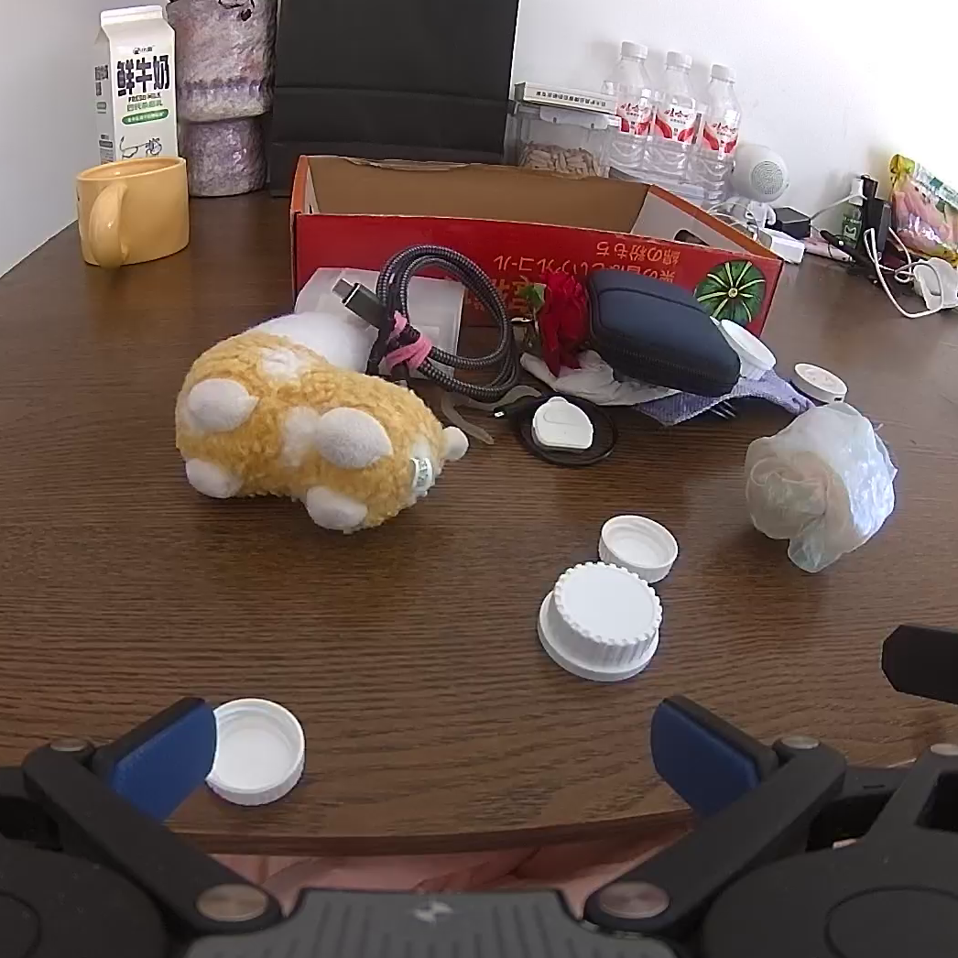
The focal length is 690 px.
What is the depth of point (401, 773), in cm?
18.0
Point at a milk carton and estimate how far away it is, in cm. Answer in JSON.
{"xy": [136, 40], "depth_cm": 50.4}
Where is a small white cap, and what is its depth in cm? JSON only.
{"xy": [257, 734], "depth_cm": 17.5}
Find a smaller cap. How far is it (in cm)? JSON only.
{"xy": [817, 384], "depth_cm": 39.4}
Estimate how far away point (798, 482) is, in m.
0.24
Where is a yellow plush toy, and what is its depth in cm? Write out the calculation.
Location: (267, 417)
Edge pixels: (181, 388), (425, 492)
Apparent size = √((425 - 181)² + (492 - 388)²) = 265 px
Real size ≈ 9.5 cm
Distance = focal length · real size / apparent size = 690 · 9.5 / 265 = 24.7 cm
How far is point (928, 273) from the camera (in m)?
0.70
